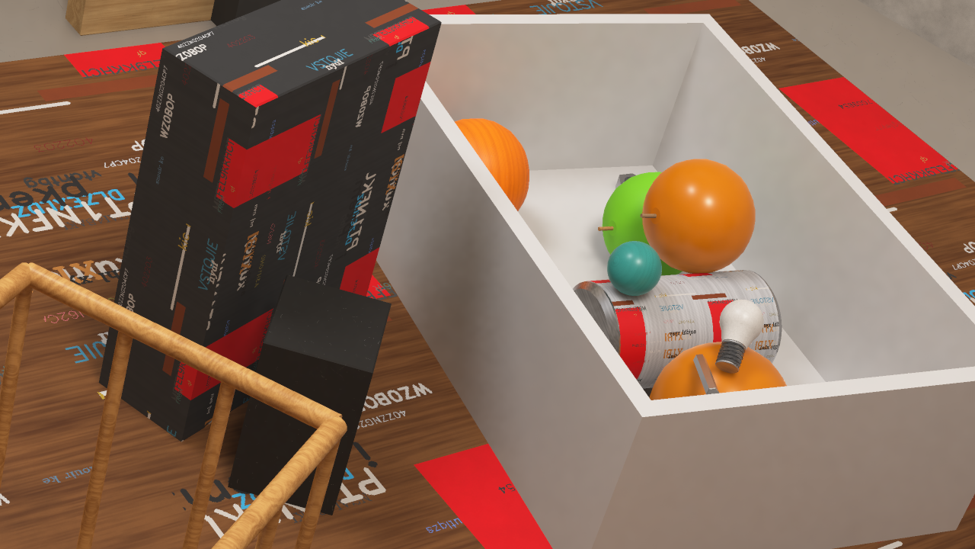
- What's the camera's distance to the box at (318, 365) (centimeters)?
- The depth is 105.2 centimeters.
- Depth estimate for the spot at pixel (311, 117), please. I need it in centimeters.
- Approximately 105.2 centimeters.
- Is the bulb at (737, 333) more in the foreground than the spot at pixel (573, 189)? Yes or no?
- Yes
